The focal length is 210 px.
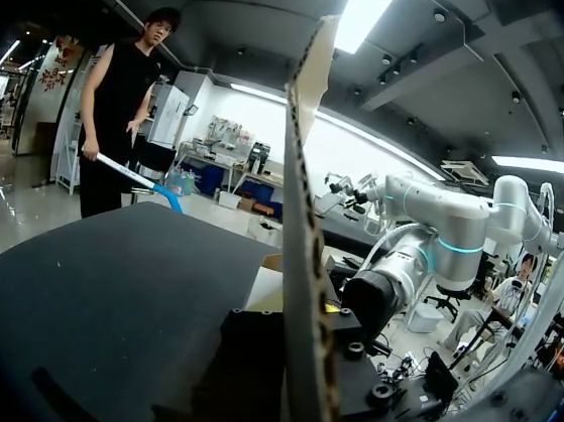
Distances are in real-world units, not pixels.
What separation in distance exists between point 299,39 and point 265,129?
7.397 ft

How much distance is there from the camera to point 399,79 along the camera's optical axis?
2.428 metres

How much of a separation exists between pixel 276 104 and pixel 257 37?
1776mm

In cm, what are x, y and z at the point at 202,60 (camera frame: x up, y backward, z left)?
(357.9, -389.5, 194.5)

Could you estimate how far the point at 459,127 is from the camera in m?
3.028

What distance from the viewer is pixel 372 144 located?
468.0cm

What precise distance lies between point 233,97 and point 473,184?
21.164 ft

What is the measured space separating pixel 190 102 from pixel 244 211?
2.785m

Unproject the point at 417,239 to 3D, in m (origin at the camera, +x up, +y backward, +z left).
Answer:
(-0.059, -0.381, -0.283)

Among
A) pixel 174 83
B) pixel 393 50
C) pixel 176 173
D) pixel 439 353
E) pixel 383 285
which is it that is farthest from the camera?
pixel 174 83

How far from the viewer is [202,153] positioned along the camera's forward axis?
425.6 centimetres

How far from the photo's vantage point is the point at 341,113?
420.3 centimetres

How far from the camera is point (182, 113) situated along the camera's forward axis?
3901mm

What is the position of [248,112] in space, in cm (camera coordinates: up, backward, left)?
(234.5, -464.1, 80.8)

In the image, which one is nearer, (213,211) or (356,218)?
(213,211)

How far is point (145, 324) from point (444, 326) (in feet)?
10.284

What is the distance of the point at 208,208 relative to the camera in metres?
3.535

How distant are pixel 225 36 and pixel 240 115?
78.18 inches

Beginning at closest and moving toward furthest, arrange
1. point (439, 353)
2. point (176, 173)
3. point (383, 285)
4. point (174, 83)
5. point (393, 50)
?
1. point (383, 285)
2. point (439, 353)
3. point (393, 50)
4. point (176, 173)
5. point (174, 83)

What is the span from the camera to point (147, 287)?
0.292 m

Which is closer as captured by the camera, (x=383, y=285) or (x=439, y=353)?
(x=383, y=285)

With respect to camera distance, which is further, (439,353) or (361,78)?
(361,78)

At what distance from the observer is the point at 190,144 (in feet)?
14.022
